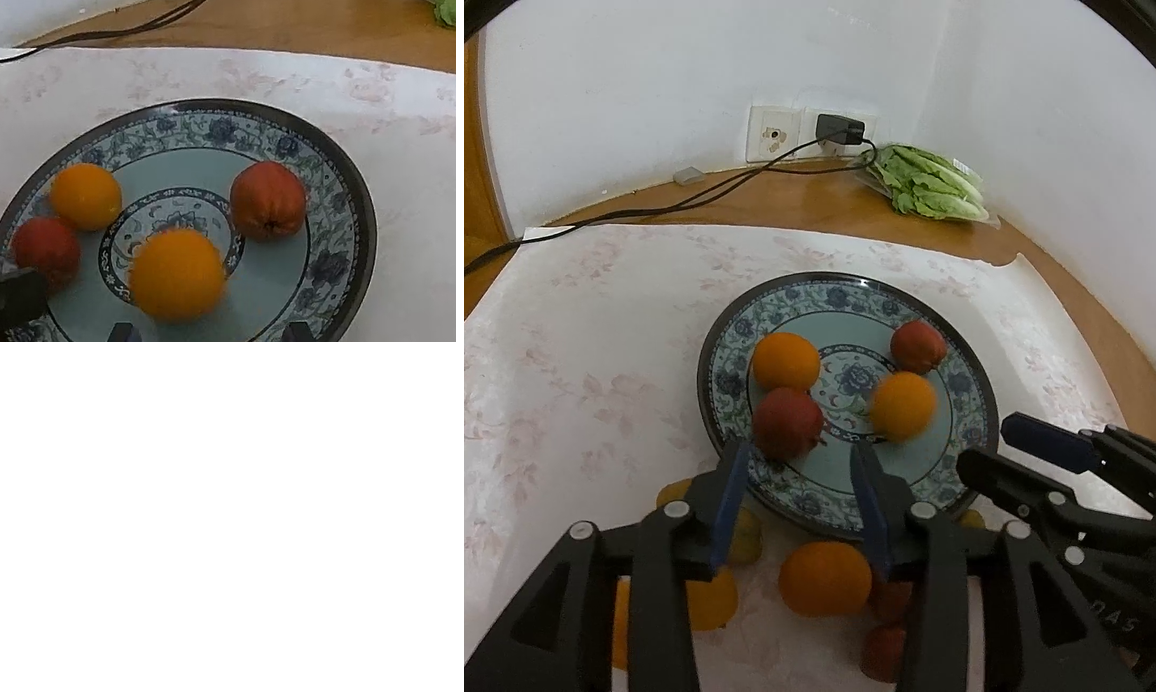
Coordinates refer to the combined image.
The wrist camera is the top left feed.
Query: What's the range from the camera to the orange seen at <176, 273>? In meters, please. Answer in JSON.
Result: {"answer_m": 0.147}
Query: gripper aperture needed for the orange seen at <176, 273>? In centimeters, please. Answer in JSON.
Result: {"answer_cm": 3.6}
